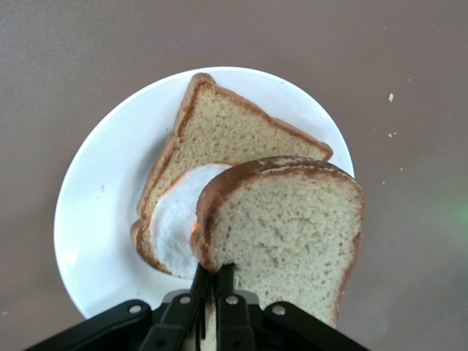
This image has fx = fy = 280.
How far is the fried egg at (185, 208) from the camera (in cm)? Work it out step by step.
Actual size ≈ 6.9 cm
Edge pixels: (166, 265), (200, 166)
Size in the image = √((200 − 166)² + (265 − 166)²) = 105 px
Depth = focal length × actual size / size in the image = 280 × 6.9 / 105 = 18.4 cm
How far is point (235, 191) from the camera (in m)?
0.136
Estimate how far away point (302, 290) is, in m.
0.171
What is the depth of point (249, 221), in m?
0.144
